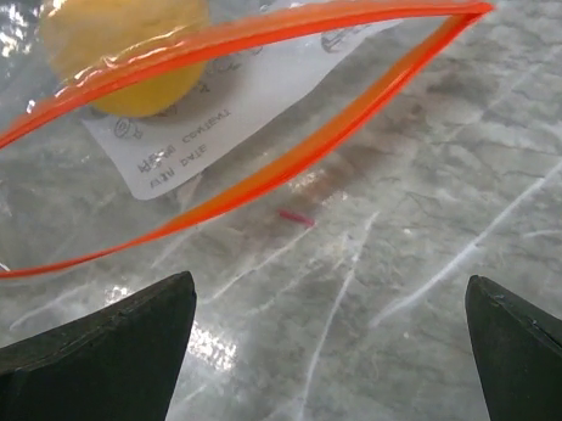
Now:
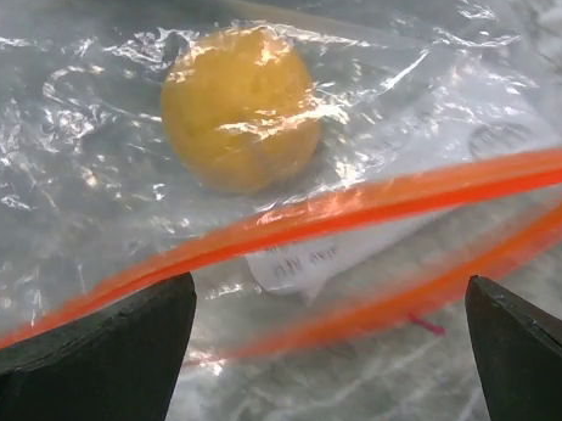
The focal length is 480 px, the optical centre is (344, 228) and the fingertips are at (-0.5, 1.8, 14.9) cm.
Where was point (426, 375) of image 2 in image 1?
[299, 265]
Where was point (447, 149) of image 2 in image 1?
[303, 50]
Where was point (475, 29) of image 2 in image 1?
out of view
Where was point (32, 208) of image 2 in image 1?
out of view
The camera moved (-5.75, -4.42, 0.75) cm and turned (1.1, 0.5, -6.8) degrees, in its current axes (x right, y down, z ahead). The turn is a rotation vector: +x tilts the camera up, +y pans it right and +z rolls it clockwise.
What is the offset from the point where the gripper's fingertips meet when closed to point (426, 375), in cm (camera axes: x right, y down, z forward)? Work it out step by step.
In image 1: (299, 265)
Lens distortion: small
Without the rotation = (299, 265) rotated by (-1.1, -0.5, 6.8) degrees = (290, 268)
Shift in x = 290 - 426 = -136 px
Pixels from centre = 290 - 344 = -54 px
Depth = (focal length * move right - pixels from centre * move ahead) / shift = (480 * (-5.75) - (-54) * 0.75) / (-136) = (-2760 - (-40.5)) / (-136) = -2719.5 / (-136) = 20.0 cm
Right of the camera = (x - centre x) * depth / focal length = (426 - 344) * 20.0 / 480 = 3.4 cm
Down from the camera = (y - centre y) * depth / focal length = (375 - 228) * 20.0 / 480 = 6.1 cm
From the fingertips = (right, down, depth) - fingertips = (3.4, 6.1, 20.0) - (-0.5, 1.8, 14.9) = (3.9, 4.3, 5.1) cm
Between the fingers? no
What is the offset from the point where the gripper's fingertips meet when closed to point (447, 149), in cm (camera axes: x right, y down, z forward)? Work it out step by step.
In image 1: (303, 50)
Lens distortion: small
Without the rotation = (303, 50) rotated by (-1.1, -0.5, 6.8) degrees = (320, 56)
Shift in x = 320 - 447 = -127 px
Pixels from centre = 320 - 344 = -24 px
Depth = (focal length * move right - pixels from centre * move ahead) / shift = (480 * (-5.75) - (-24) * 0.75) / (-127) = (-2760 - (-18)) / (-127) = -2742 / (-127) = 21.6 cm
Right of the camera = (x - centre x) * depth / focal length = (447 - 344) * 21.6 / 480 = 4.6 cm
Down from the camera = (y - centre y) * depth / focal length = (149 - 228) * 21.6 / 480 = -3.6 cm
From the fingertips = (right, down, depth) - fingertips = (4.6, -3.6, 21.6) - (-0.5, 1.8, 14.9) = (5.1, -5.4, 6.7) cm
Between the fingers? no
